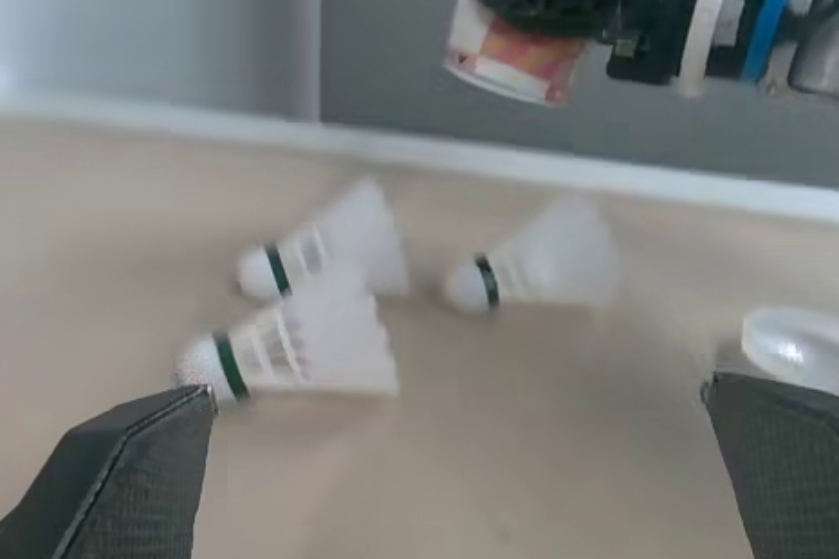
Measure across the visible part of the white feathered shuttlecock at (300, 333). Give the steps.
Real span ≈ 6.9 cm
Edges: (207, 337), (385, 331)
Span in pixels = sqrt((385 - 207)^2 + (337 - 331)^2) = 178 px
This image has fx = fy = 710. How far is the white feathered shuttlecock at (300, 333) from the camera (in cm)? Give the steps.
Distance from the camera = focal length * real span / span in pixels = 710 * 6.9 / 178 = 27.5 cm
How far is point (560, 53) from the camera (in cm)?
32.5
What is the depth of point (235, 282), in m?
0.369
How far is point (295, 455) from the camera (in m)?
0.254
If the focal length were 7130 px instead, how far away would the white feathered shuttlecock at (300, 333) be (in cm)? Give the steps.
Distance from the camera = focal length * real span / span in pixels = 7130 * 6.9 / 178 = 276.4 cm
